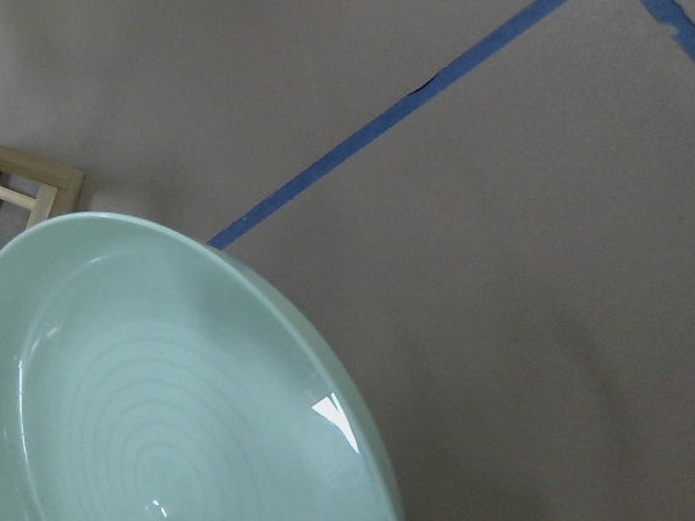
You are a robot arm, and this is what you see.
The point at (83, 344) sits 21.7 cm from the camera.
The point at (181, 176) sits 34.7 cm from the camera.
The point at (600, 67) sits 23.4 cm from the camera.
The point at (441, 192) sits 26.1 cm from the camera.
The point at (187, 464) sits 20.1 cm from the camera.
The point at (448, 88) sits 26.8 cm from the camera.
